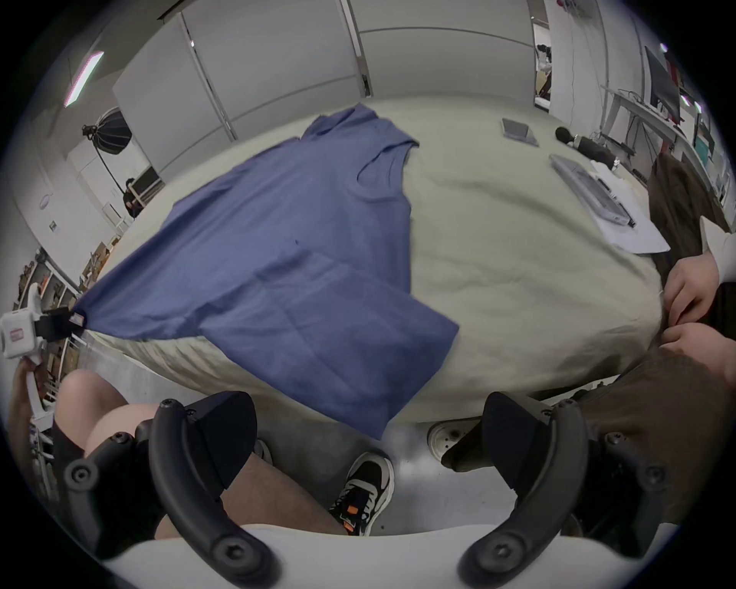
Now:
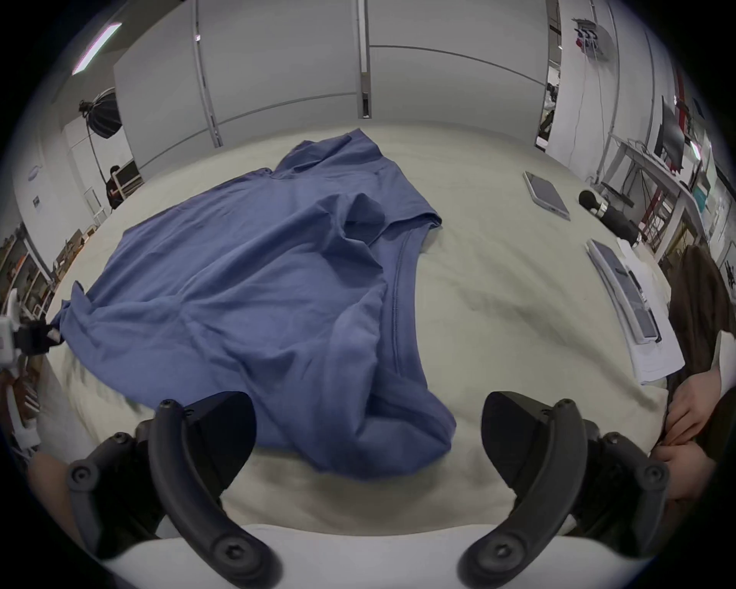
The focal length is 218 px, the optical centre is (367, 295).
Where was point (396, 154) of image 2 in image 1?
[391, 116]
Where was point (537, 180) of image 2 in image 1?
[512, 123]
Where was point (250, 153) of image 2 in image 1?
[275, 134]
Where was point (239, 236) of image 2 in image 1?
[289, 176]
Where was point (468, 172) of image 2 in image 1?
[448, 122]
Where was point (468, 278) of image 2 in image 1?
[436, 171]
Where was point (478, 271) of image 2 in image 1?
[444, 168]
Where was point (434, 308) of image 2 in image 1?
[414, 183]
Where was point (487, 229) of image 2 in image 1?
[454, 150]
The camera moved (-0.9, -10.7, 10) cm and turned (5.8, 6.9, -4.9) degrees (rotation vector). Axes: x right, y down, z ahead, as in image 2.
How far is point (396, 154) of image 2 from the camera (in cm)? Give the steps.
In image 1: (391, 116)
Lens distortion: too large to triangulate
Depth ~ 32.4 cm
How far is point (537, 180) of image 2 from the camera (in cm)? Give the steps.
In image 1: (512, 123)
Lens distortion: too large to triangulate
Depth ~ 28.3 cm
